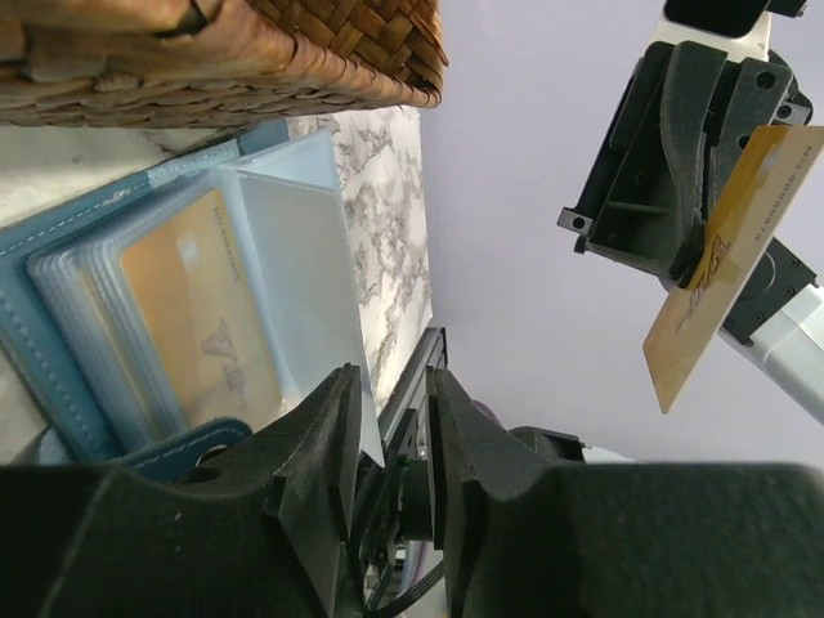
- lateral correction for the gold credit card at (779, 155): Right
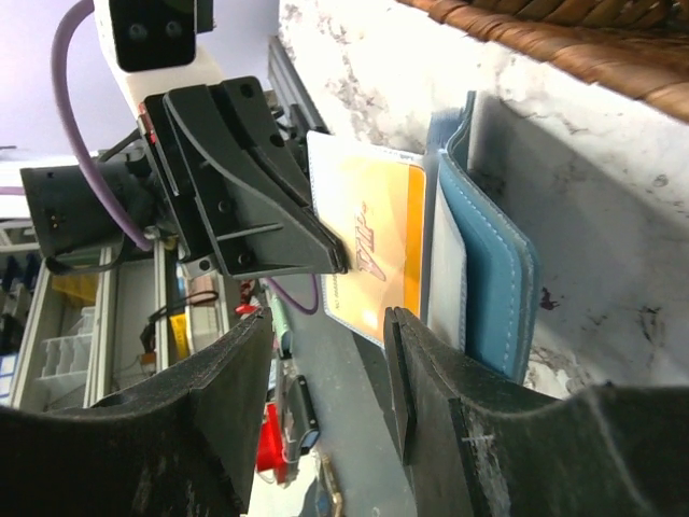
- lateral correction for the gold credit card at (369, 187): Right
